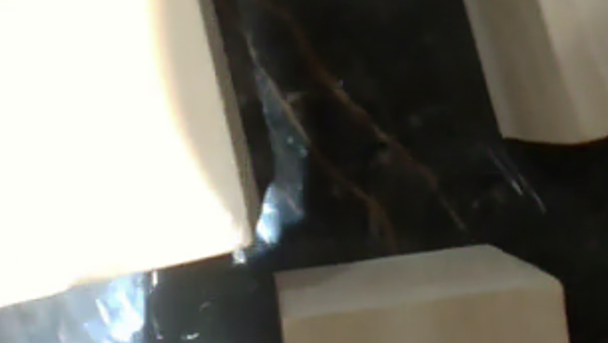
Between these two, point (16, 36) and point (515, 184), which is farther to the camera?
point (515, 184)

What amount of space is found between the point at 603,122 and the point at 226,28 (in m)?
0.101

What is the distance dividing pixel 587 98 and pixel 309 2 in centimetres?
8.3

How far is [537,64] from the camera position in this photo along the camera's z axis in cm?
19.8

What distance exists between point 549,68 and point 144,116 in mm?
85

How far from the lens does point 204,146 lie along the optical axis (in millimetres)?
182

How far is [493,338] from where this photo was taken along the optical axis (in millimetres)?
187

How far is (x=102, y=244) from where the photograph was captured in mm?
182

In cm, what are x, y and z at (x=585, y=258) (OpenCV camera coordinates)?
(7.6, 2.3, 24.6)

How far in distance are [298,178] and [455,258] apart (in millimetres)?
47

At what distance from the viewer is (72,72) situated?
18.0cm

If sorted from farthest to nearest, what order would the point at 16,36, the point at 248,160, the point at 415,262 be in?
1. the point at 415,262
2. the point at 248,160
3. the point at 16,36

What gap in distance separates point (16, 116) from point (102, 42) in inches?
0.89

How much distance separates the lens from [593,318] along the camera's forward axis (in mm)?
247

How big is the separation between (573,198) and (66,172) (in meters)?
0.137

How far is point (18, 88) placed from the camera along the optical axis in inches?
7.07

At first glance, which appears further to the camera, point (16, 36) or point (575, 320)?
point (575, 320)

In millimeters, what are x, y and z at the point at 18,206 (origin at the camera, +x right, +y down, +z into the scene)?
(-57, 7, 180)

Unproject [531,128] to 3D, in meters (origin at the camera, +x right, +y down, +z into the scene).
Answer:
(0.054, -0.010, 0.216)

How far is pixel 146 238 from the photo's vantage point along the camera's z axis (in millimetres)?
182

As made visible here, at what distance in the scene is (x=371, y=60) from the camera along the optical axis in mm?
242

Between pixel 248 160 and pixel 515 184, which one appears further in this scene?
pixel 515 184

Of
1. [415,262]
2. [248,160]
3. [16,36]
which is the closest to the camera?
[16,36]
